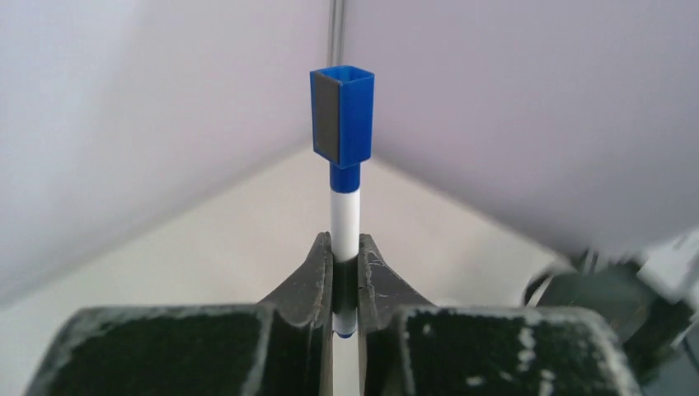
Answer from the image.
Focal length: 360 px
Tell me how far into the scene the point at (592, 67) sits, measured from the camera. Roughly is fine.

~61 centimetres.

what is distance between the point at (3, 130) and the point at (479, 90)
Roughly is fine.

~80 centimetres.

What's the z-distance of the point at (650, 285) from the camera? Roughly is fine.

~30 centimetres.

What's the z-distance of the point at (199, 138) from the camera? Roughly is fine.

~72 centimetres.

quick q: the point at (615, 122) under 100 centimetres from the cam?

Yes.

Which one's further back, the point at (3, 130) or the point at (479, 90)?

The point at (479, 90).

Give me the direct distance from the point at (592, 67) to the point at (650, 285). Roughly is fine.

~47 centimetres.

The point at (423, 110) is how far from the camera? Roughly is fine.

~85 centimetres.

